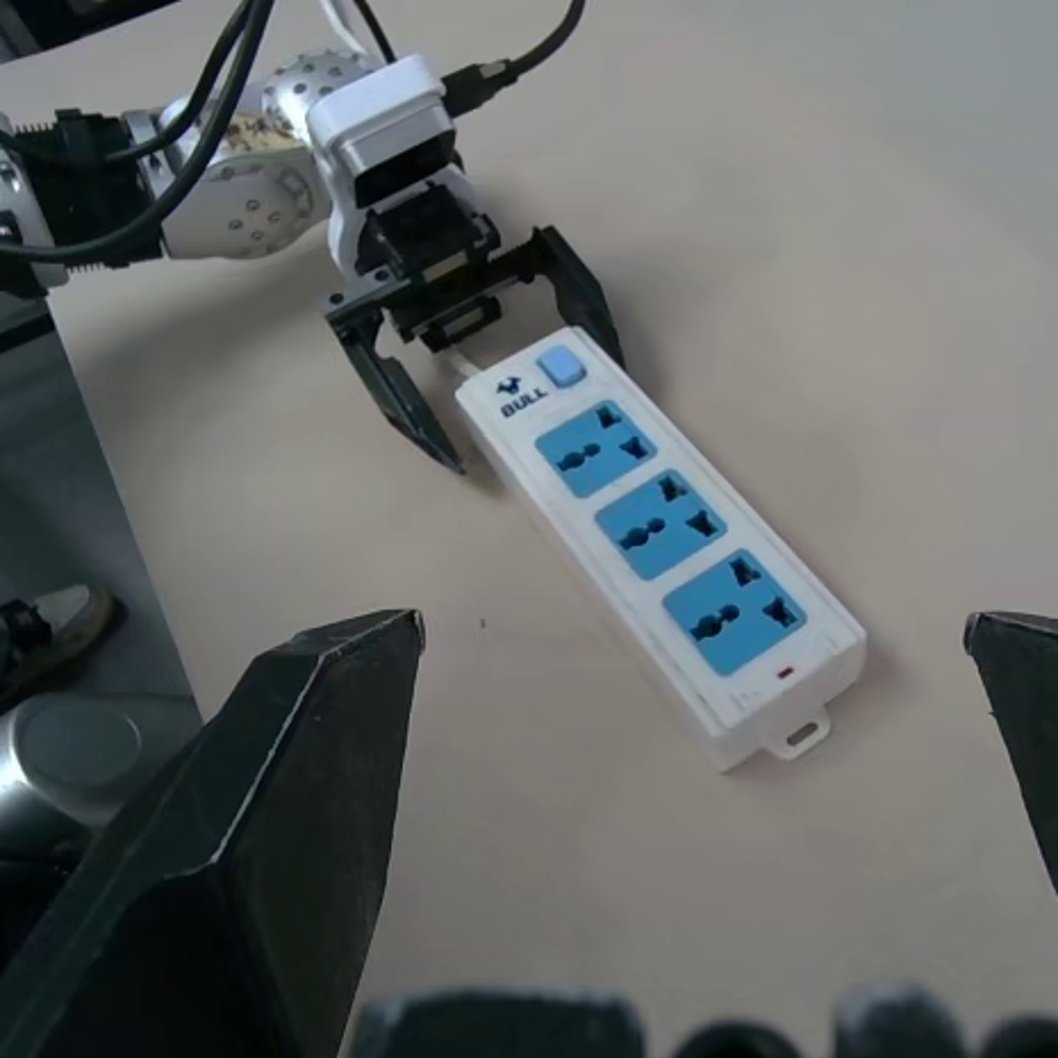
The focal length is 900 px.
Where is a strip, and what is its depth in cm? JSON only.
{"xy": [660, 535], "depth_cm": 28.8}
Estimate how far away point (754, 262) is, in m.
0.41
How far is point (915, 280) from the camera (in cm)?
39.1
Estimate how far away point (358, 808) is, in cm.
8.0
